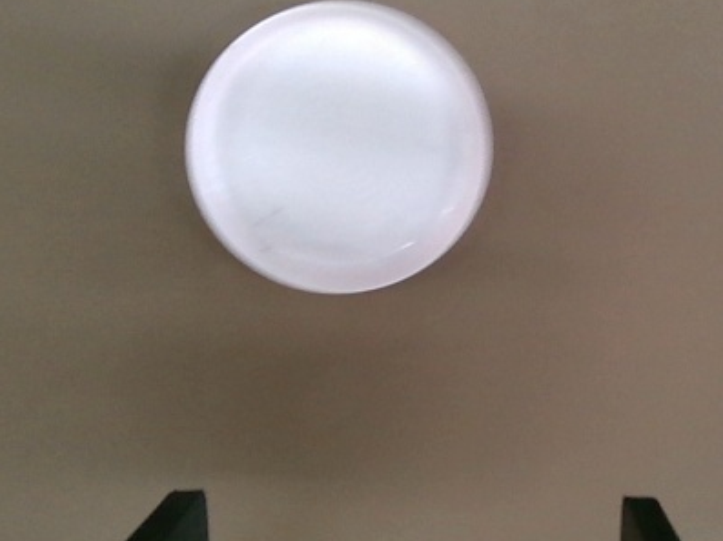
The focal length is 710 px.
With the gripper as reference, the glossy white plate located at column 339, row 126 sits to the left.
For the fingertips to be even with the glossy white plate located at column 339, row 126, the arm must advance 11.8 in.
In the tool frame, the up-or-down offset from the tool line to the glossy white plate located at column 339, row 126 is 4.3 in up.
